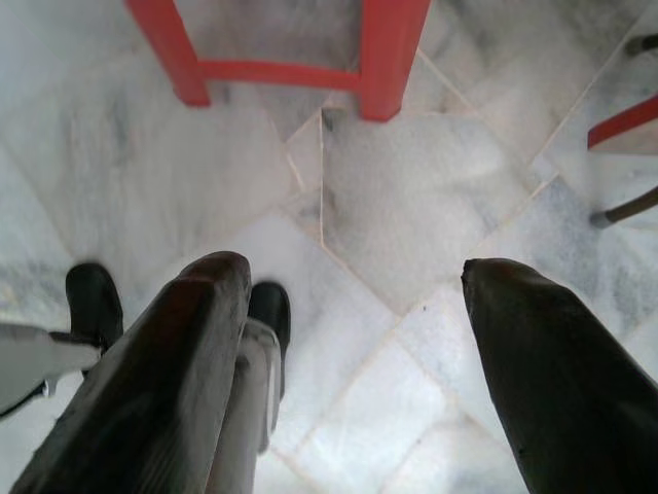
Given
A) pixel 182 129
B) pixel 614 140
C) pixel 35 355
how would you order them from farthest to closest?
pixel 182 129 > pixel 35 355 > pixel 614 140

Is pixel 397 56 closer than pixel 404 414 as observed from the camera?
Yes

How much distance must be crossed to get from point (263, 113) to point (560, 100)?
45.8 centimetres

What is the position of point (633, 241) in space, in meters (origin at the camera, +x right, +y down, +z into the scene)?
(0.486, -0.005, 0.653)

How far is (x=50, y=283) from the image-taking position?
2.053ft

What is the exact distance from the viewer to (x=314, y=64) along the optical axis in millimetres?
618

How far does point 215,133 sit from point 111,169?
6.48 inches

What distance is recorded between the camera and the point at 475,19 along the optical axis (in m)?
0.629

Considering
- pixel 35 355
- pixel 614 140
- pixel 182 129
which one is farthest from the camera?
pixel 182 129

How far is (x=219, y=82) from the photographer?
619 mm

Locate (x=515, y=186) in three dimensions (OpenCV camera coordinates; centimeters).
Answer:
(29.3, -8.9, 64.2)

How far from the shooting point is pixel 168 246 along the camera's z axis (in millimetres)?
627

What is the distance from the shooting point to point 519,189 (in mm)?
643

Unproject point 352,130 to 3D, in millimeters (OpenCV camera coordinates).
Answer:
(37, -172, 628)

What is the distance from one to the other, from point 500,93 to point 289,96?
1.061 ft

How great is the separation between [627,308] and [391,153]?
0.452 metres

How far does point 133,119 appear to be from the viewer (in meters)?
0.619

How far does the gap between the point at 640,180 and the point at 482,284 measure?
729 mm

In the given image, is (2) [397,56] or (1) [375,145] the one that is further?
(1) [375,145]

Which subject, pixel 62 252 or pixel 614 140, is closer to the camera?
pixel 614 140

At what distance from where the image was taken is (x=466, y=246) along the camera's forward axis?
25.34 inches

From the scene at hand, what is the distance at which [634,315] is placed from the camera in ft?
2.160

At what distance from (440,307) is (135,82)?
0.573 metres
